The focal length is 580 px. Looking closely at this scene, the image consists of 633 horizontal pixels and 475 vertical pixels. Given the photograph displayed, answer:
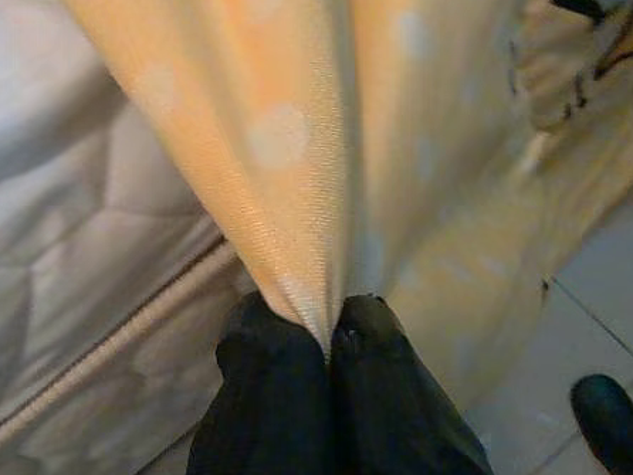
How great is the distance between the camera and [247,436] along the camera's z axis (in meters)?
0.060

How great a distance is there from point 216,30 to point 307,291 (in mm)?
40

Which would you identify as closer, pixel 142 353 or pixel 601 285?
pixel 142 353

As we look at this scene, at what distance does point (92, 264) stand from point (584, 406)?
0.654m

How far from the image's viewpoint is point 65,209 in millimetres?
216

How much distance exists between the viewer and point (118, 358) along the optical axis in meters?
0.283

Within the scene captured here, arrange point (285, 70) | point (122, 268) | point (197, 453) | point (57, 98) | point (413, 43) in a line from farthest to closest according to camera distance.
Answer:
point (122, 268), point (57, 98), point (413, 43), point (285, 70), point (197, 453)

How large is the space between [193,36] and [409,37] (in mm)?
45

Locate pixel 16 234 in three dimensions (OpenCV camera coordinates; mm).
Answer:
(-112, -1, 209)

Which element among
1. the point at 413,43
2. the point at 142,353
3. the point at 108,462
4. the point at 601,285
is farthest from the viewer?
the point at 601,285

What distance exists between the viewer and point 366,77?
105mm

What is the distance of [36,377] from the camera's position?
25.4 centimetres

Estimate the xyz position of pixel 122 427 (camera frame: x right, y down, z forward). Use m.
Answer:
(-0.123, 0.121, 0.354)

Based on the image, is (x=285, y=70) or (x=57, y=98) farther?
(x=57, y=98)

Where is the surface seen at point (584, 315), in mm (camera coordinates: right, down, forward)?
(334, 99, 750)

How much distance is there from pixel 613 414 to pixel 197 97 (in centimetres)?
74.8

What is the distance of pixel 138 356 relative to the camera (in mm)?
298

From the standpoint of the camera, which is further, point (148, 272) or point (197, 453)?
point (148, 272)

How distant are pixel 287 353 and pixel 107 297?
0.200m

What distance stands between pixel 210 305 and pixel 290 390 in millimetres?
251

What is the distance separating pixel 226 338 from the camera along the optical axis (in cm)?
7.6

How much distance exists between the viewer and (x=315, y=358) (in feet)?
0.237

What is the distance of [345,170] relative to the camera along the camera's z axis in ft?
0.279
